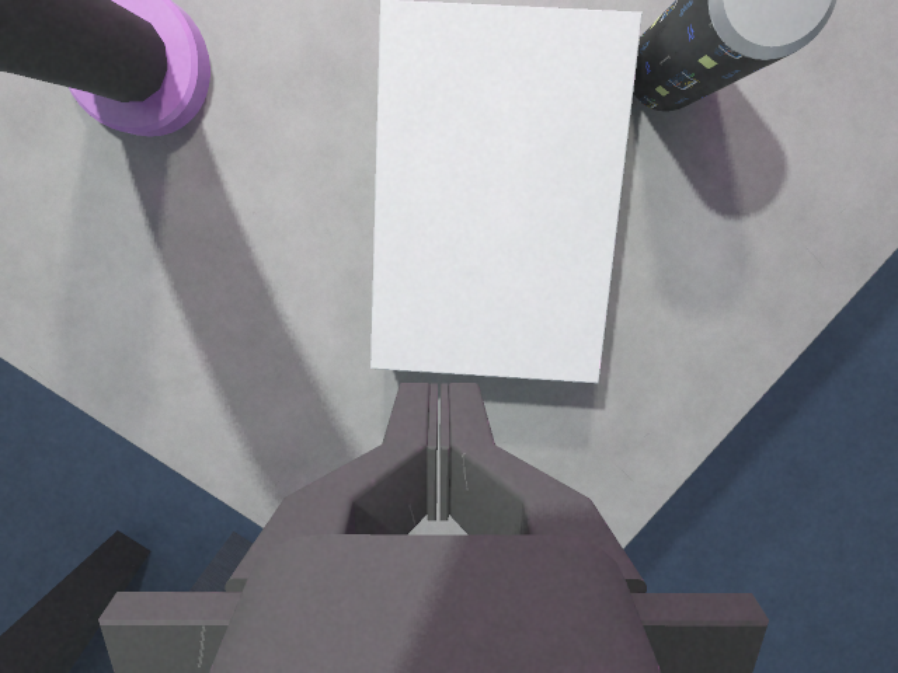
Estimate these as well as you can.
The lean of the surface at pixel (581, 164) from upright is 90°.
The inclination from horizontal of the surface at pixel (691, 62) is 90°.
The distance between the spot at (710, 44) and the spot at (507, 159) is 11 centimetres.
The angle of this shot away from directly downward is 13°.
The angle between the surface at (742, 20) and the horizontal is 0°.
